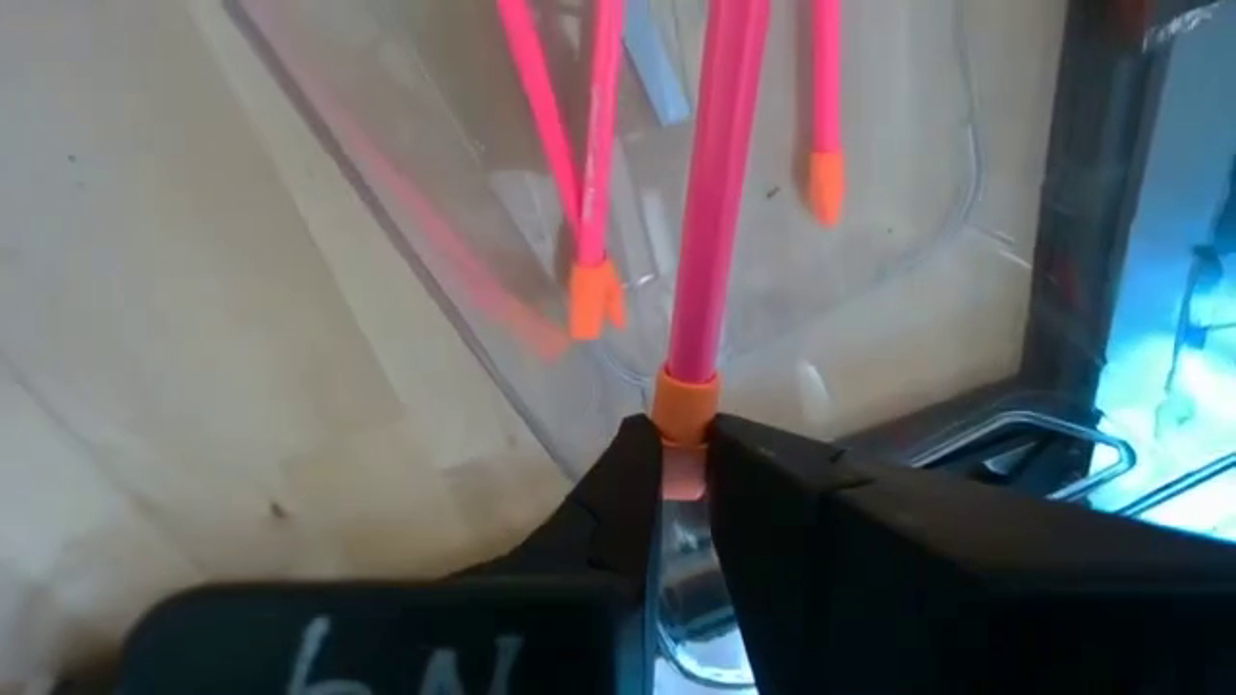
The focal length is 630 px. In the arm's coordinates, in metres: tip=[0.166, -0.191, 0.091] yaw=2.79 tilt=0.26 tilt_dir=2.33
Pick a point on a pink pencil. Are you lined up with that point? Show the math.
Pink pencil: at (825, 118)
Where the gripper would land: (578, 257)
Offset right in the image ≈ 0.077 m
Offset up in the image ≈ 0.041 m
Image right, in the arm's axes = (cos(yaw), sin(yaw)) = (cos(2.79), sin(2.79)) = (-0.939, 0.344)
Image up, in the arm's axes = (-sin(yaw), cos(yaw)) = (-0.344, -0.939)
Move = offset right × image right + offset up × image up = 0.077 × (-0.939, 0.344) + 0.041 × (-0.344, -0.939) = (-0.086, -0.012) m
Goal = tip + move = (0.166, -0.191) + (-0.086, -0.012) = (0.080, -0.203) m
Distance to move = √((-0.086)² + (-0.012)²) = 0.087 m
Lined up (within 0.02 m)? 0.087 ≥ 0.02, so no
